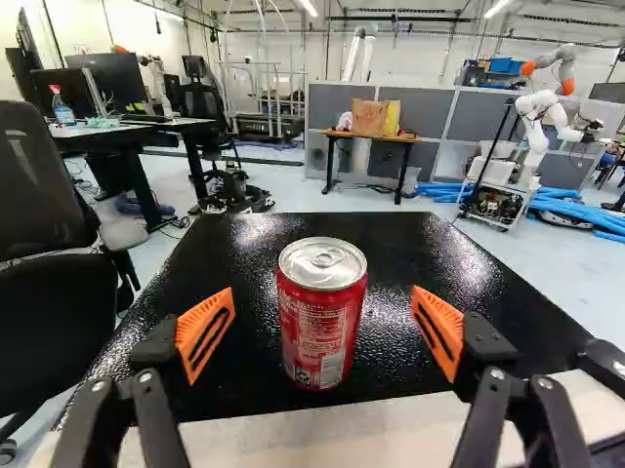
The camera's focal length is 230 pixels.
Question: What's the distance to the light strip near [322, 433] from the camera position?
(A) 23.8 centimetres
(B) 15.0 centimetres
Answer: (B)

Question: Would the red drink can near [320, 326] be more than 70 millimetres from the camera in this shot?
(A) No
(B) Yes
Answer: (B)

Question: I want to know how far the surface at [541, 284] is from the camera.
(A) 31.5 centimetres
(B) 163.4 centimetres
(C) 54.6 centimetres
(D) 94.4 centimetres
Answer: (B)

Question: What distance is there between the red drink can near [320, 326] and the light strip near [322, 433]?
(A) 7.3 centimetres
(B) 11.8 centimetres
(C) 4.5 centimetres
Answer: (A)

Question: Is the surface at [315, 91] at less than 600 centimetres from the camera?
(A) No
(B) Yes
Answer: (B)

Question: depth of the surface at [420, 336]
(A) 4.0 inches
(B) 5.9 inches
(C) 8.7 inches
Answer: (C)

